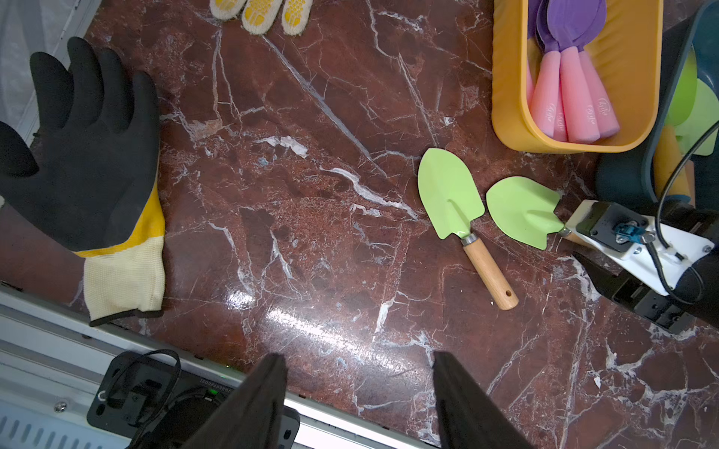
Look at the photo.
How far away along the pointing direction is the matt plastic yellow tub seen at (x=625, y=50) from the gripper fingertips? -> roughly 285 mm
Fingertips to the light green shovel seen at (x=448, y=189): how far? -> roughly 249 mm
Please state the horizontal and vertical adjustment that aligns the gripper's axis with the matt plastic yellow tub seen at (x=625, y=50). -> right 313 mm and up 124 mm
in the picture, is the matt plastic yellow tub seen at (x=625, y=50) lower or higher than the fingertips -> higher
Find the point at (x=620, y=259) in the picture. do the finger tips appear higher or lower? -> lower
